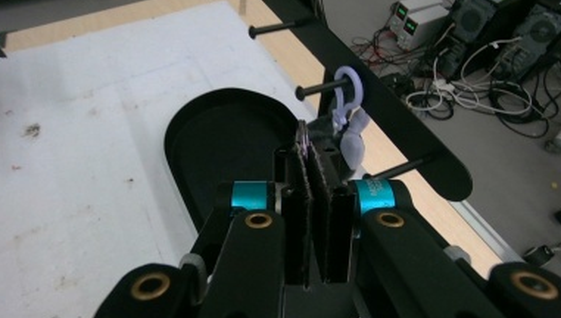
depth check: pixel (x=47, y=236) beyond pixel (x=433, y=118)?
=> No
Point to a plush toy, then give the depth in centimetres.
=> I can't spot any plush toy.
